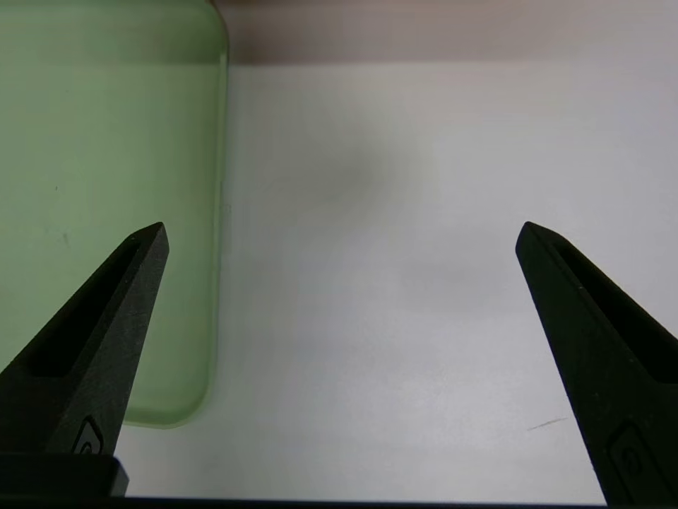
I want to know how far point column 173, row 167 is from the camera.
About 28.2 cm.
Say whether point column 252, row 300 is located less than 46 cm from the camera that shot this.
Yes.
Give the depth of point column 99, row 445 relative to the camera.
About 7.5 cm.
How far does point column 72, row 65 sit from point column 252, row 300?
About 19.4 cm.
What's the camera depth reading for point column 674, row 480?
About 6.8 cm.
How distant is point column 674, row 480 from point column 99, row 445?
About 8.8 cm.
